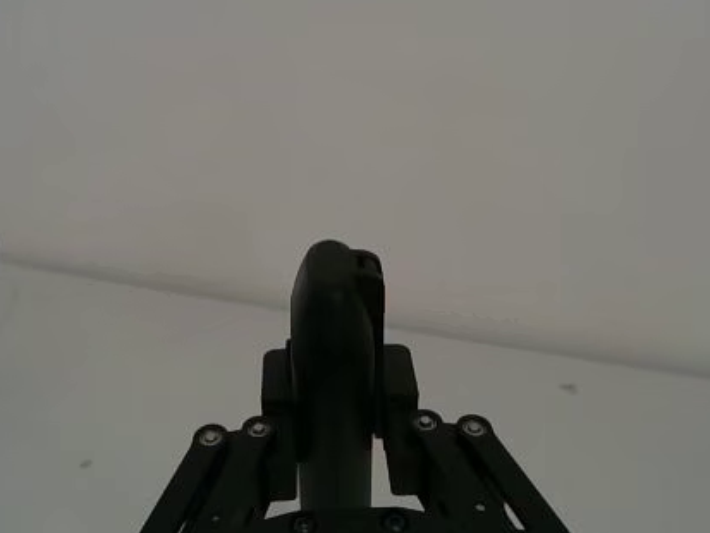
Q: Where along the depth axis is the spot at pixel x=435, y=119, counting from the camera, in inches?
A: The spot at pixel x=435, y=119 sits about 17.2 inches away.
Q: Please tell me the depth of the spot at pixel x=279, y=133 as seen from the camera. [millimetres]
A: 462 millimetres, roughly.
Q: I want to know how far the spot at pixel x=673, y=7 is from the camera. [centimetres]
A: Maybe 38.0 centimetres.
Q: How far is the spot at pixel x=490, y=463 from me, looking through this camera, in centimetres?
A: 13.9 centimetres from the camera.
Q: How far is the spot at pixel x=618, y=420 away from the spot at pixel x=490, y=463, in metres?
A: About 0.298 metres.
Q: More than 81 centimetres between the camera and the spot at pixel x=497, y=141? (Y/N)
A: N
